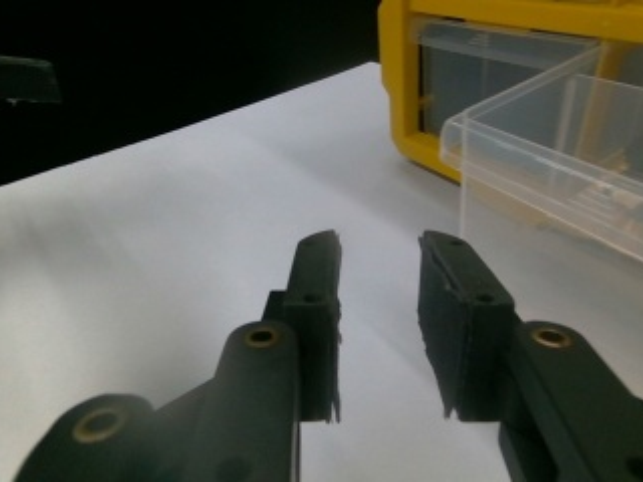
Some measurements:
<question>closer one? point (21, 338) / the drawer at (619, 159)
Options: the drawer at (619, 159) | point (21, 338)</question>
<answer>the drawer at (619, 159)</answer>
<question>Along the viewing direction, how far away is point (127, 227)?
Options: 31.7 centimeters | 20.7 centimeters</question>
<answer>31.7 centimeters</answer>
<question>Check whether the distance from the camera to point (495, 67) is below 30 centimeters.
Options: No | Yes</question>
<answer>Yes</answer>
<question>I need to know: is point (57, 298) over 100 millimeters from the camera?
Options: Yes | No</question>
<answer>Yes</answer>
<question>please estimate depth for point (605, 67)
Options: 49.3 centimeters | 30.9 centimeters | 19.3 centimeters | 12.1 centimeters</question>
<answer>19.3 centimeters</answer>
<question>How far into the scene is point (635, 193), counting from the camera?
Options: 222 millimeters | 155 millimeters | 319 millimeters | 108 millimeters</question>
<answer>108 millimeters</answer>
